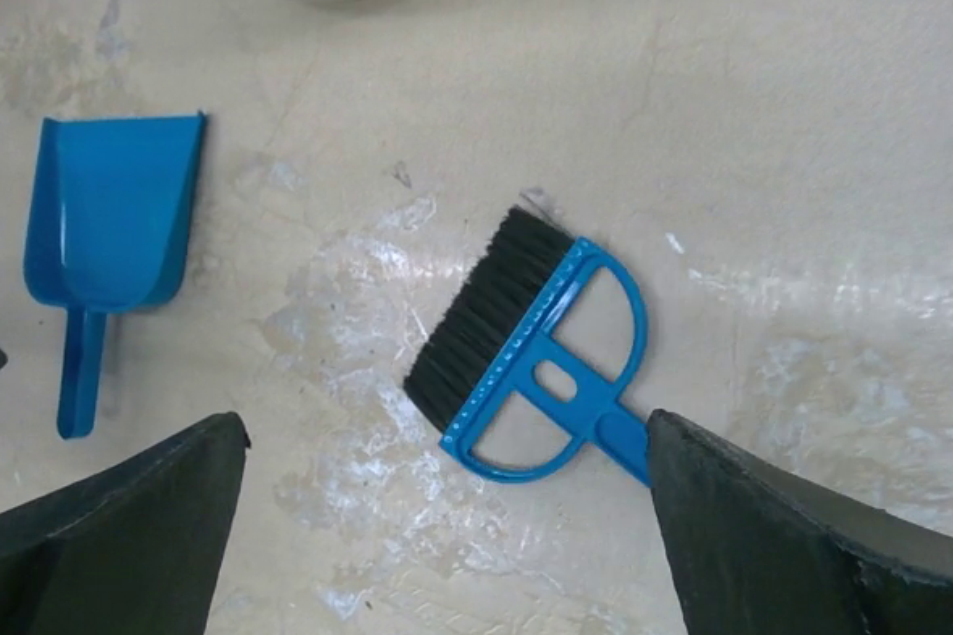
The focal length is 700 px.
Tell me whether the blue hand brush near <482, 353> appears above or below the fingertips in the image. above
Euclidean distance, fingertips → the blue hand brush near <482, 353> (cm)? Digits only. 15
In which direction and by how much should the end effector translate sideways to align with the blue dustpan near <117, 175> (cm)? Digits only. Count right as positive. -19
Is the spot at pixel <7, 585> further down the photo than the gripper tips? yes
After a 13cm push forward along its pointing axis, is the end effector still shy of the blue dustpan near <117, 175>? yes
